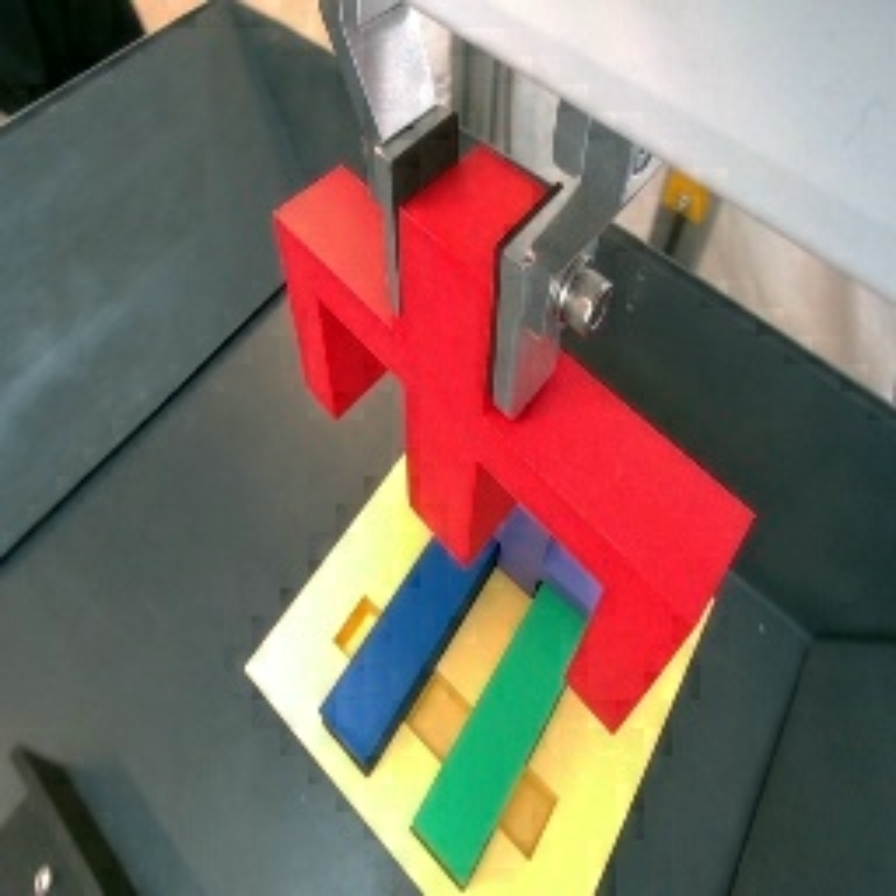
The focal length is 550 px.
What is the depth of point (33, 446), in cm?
45.7
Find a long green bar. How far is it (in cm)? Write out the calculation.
Location: (460, 817)
Endpoints: (470, 718), (529, 747)
Span in pixels = √((529 − 470)² + (747 − 718)²) = 66 px
Actual span ≈ 3.6 cm
Distance from the camera = focal length × actual span ÷ span in pixels = 550 × 3.6 ÷ 66 = 30.0 cm
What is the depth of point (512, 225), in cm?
12.8
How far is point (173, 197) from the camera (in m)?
0.517
